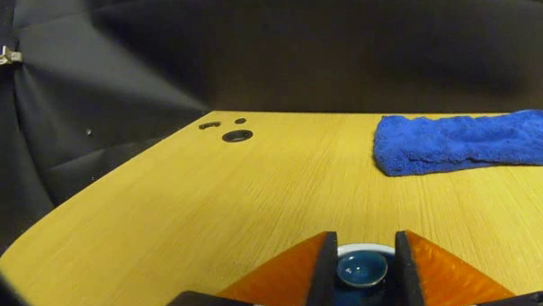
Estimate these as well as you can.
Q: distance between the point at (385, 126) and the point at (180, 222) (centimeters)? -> 32.5 centimeters
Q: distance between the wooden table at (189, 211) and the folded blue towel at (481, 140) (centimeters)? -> 37.6 centimeters
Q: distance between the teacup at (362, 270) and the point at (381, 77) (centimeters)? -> 39.7 centimeters
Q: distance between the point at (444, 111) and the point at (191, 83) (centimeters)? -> 49.8 centimeters
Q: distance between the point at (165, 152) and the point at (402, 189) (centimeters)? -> 37.3 centimeters
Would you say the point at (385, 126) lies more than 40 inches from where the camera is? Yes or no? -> no
